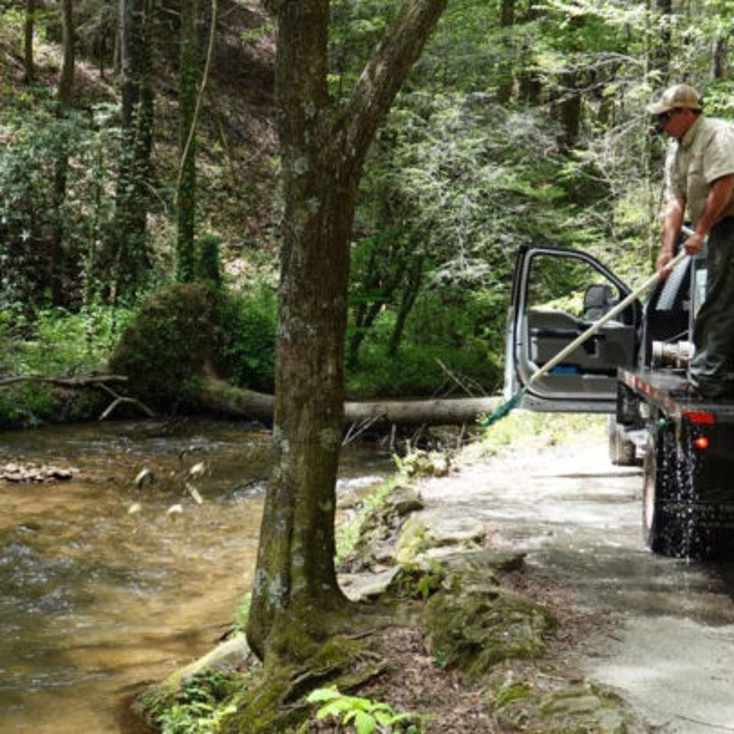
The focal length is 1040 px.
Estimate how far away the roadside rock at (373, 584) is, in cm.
573.8
